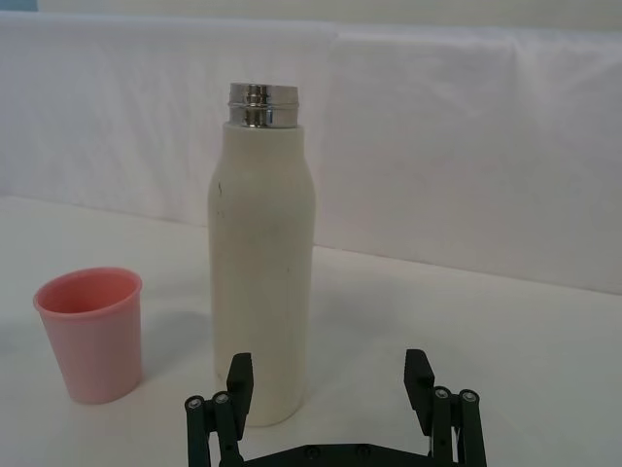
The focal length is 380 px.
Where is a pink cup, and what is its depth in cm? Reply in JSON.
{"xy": [89, 332], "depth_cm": 25.0}
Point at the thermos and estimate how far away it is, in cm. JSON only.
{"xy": [262, 263], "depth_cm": 22.3}
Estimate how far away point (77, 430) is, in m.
0.258
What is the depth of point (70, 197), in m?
0.662
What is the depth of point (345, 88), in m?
0.478
